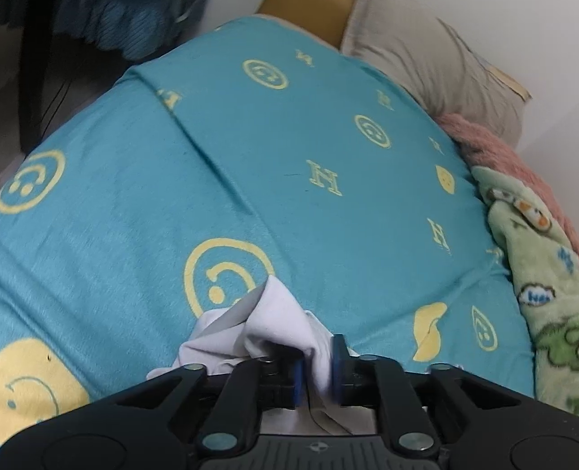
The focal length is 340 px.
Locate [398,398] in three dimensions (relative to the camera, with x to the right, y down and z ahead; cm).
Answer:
(2.7, 4.0, 7.3)

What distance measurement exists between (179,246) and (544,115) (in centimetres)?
137.9

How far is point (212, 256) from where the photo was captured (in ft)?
0.79

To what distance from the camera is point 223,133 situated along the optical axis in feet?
1.10

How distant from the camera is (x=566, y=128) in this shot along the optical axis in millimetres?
918

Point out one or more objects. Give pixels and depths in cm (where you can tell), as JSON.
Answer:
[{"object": "mustard cushion", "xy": [311, 0], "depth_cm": 76.5}, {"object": "crumpled white garment", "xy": [271, 323]}, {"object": "turquoise bedsheet", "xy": [249, 166], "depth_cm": 32.3}, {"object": "green cartoon blanket", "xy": [554, 301], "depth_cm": 46.0}, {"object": "beige pillow", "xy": [429, 54], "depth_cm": 75.9}]

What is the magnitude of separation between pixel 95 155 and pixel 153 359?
0.18 m

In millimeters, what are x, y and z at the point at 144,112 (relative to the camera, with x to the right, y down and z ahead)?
(-150, -128, 307)

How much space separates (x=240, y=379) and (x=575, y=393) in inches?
20.60

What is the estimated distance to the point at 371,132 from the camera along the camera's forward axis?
0.54 m

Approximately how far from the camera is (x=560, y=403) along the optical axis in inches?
12.58

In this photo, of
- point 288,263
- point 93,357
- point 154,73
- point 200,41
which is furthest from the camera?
point 200,41

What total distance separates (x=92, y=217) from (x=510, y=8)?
125.8cm

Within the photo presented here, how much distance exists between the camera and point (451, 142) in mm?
818

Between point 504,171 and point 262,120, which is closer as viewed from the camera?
point 262,120

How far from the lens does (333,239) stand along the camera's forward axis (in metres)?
0.33

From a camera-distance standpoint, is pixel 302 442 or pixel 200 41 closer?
pixel 302 442

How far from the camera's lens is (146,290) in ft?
0.65
